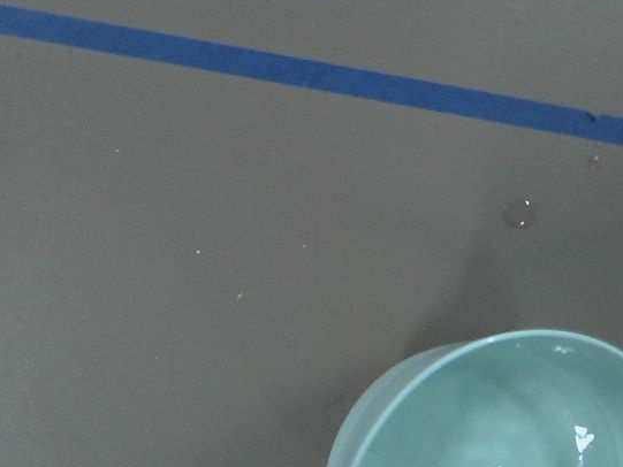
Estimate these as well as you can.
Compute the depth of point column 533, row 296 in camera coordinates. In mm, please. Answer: 212 millimetres
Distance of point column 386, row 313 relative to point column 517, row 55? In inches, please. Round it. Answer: 4 inches
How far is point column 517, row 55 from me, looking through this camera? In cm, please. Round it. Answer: 20 centimetres
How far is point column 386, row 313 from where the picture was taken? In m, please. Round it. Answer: 0.21 metres
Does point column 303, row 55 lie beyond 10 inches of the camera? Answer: no
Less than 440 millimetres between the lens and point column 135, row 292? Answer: yes
